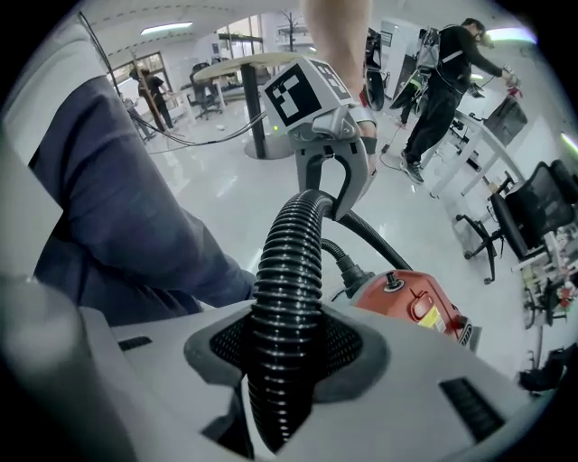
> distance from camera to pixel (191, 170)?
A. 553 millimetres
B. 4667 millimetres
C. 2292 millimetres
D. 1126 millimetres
D.
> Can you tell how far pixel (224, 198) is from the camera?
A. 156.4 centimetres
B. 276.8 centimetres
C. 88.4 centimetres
C.
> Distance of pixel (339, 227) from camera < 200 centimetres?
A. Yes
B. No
A.
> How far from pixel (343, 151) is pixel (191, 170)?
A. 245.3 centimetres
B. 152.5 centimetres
B.
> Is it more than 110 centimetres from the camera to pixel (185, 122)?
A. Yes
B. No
A.
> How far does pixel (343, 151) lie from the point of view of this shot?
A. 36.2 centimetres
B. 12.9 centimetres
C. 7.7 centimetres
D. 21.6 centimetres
B.
